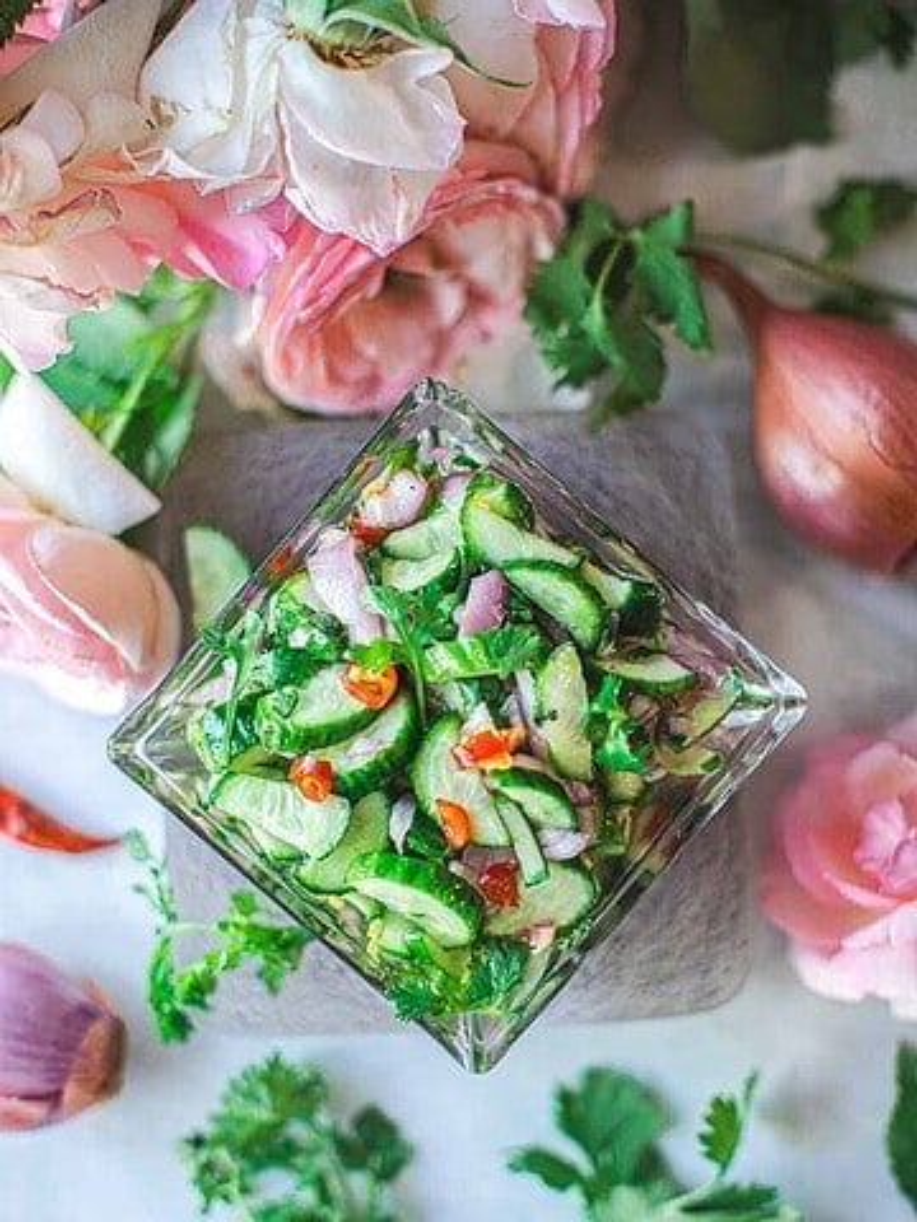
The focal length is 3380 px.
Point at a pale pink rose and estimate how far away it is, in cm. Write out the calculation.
Location: (406, 291)
Opposite edges: (266, 380), (548, 197)
Span in the image = sqrt((548 - 266)^2 + (380 - 197)^2) = 336 px
True span: about 7.8 cm
Depth = focal length * true span / span in the image = 3380 * 7.8 / 336 = 78.5 cm
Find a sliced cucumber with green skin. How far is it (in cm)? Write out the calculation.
Location: (564, 714)
Opposite edges: (559, 645), (574, 780)
Span in the image = sqrt((574 - 559)^2 + (780 - 645)^2) = 136 px
True span: about 2.8 cm
Depth = focal length * true span / span in the image = 3380 * 2.8 / 136 = 69.6 cm
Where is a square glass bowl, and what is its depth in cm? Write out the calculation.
Location: (457, 724)
Opposite edges: (131, 719), (788, 729)
Span in the image = sqrt((788 - 131)^2 + (729 - 719)^2) = 657 px
True span: about 13.9 cm
Depth = focal length * true span / span in the image = 3380 * 13.9 / 657 = 71.5 cm
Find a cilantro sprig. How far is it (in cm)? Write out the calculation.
Location: (617, 301)
Opposite edges: (597, 413), (650, 217)
Span in the image = sqrt((650 - 597)^2 + (413 - 217)^2) = 203 px
True span: about 4.7 cm
Depth = focal length * true span / span in the image = 3380 * 4.7 / 203 = 78.3 cm
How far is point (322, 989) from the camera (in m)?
0.812
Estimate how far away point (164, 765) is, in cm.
75.5
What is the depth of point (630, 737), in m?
0.703
